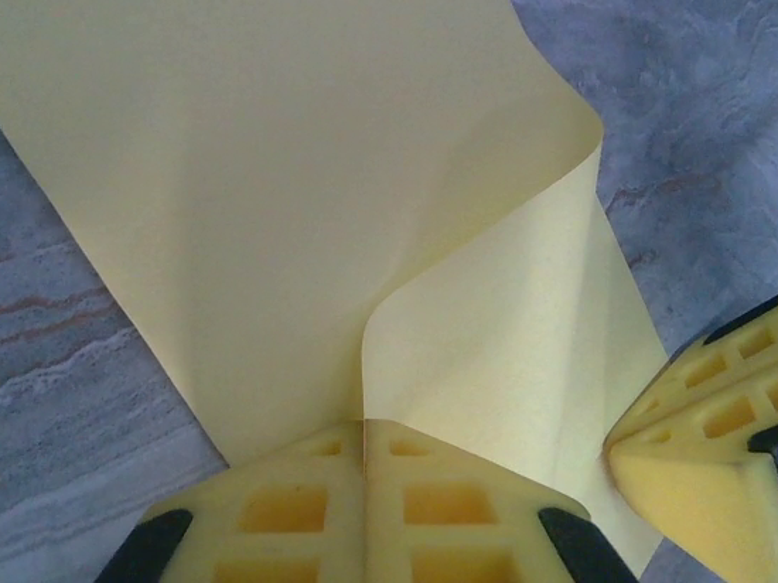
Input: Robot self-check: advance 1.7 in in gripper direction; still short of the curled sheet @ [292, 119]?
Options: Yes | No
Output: No
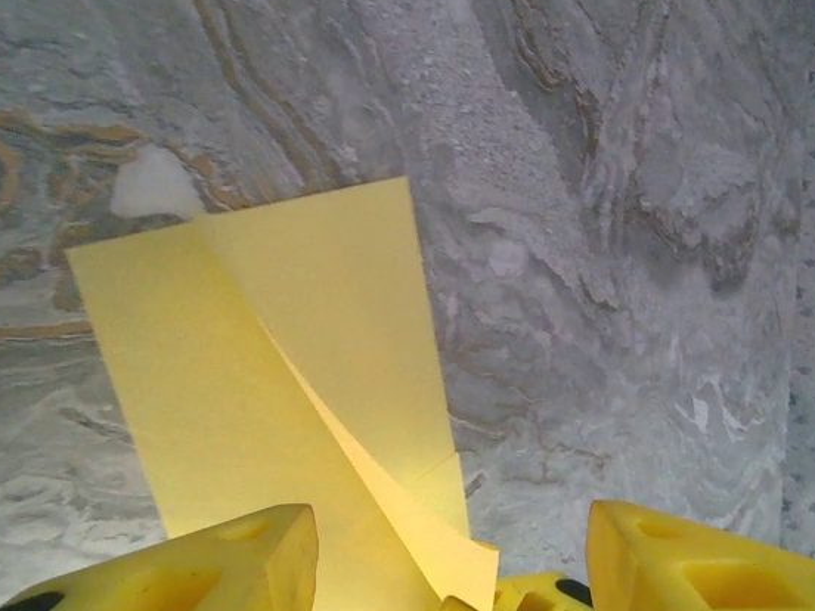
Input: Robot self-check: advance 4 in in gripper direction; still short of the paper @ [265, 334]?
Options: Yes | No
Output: No
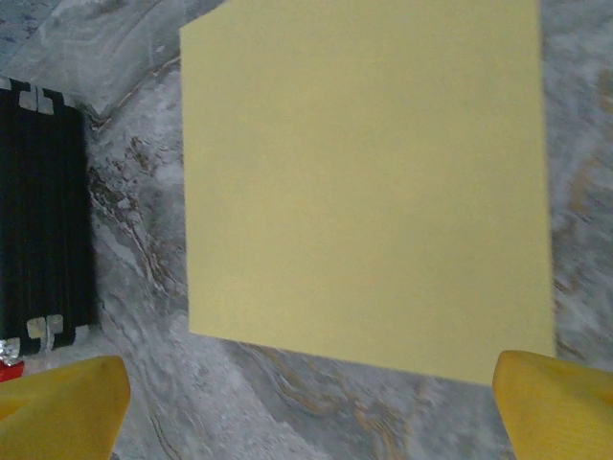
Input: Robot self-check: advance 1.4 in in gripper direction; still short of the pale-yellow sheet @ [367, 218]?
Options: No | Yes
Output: Yes
